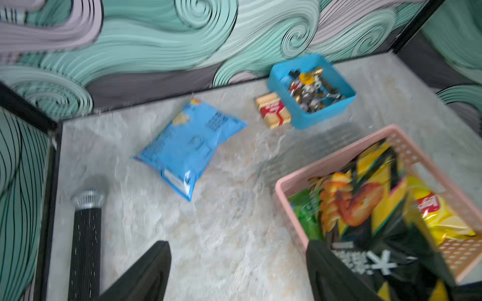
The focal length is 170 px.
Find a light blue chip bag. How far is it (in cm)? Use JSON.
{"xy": [179, 153], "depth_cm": 33.7}
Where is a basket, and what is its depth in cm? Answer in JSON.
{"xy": [303, 119], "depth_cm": 43.8}
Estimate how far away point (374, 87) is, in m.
0.575
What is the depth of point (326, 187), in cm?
26.1
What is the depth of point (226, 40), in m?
0.457
